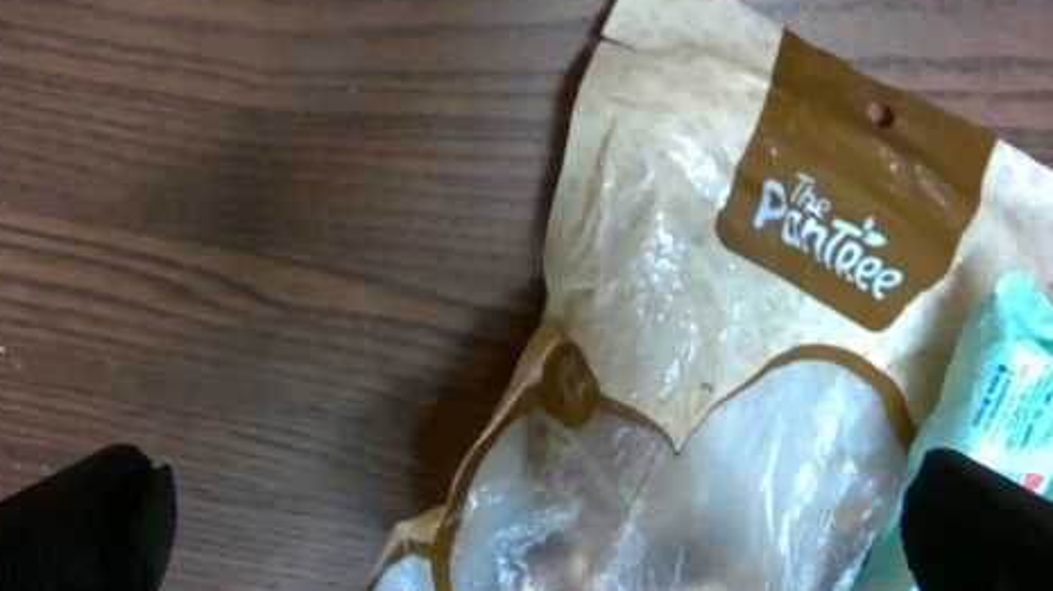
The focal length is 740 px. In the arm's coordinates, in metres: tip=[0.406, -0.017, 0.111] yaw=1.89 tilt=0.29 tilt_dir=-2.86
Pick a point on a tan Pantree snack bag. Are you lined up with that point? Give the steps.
Tan Pantree snack bag: at (793, 218)
Spot straight below the gripper: (504, 281)
Gap right in the picture: about 0.071 m
Gap up in the picture: about 0.024 m
Picture right, in the arm's axes = (cos(yaw), sin(yaw)) = (cos(1.89), sin(1.89)) = (-0.314, 0.949)
Picture up, in the arm's axes = (-sin(yaw), cos(yaw)) = (-0.949, -0.314)
Move = gap right * picture right + gap up * picture up = 0.071 * (-0.314, 0.949) + 0.024 * (-0.949, -0.314) = (-0.045, 0.060) m
New position = tip + move = (0.406, -0.017) + (-0.045, 0.060) = (0.361, 0.043) m
Length of the move = sqrt((-0.045)^2 + 0.060^2) = 0.075 m
Lined up (within 0.02 m)? 0.075 >= 0.02, so no
